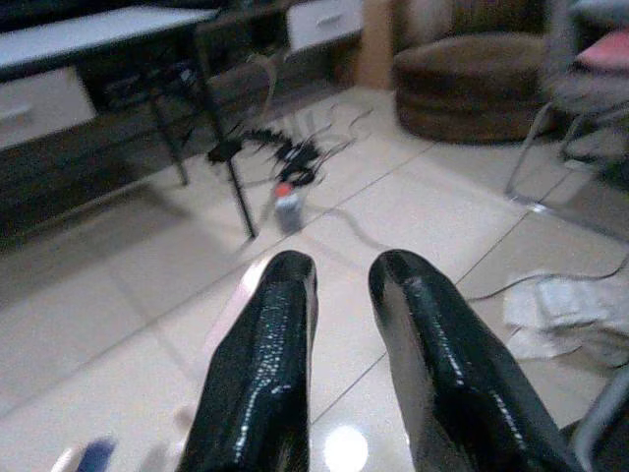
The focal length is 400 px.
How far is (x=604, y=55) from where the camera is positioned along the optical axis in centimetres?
100.4

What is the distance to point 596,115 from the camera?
1.016 m

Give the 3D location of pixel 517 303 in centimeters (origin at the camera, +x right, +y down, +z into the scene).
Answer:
(49.3, 17.3, 97.4)

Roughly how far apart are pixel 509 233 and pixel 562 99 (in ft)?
1.271

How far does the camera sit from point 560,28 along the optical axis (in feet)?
3.380

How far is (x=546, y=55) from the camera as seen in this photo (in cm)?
107.5

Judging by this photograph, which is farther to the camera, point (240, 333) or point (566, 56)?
point (566, 56)

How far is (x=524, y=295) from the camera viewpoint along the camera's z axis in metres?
0.984

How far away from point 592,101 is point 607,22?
0.633ft

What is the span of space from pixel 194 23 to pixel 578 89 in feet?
3.253

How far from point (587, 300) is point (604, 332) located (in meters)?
0.076

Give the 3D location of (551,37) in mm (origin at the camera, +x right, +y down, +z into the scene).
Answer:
(622, -514, 1050)

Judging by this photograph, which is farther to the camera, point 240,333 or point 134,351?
point 134,351

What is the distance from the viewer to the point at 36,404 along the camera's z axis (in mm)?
949

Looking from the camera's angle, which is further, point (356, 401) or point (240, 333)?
point (356, 401)

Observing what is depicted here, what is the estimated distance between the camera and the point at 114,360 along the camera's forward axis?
102.5 cm

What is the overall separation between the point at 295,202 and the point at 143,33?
0.629 meters

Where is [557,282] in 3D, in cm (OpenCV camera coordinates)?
(57.7, 12.0, 95.0)

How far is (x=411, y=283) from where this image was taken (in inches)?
3.01

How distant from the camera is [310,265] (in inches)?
3.32

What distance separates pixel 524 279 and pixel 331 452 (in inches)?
25.26
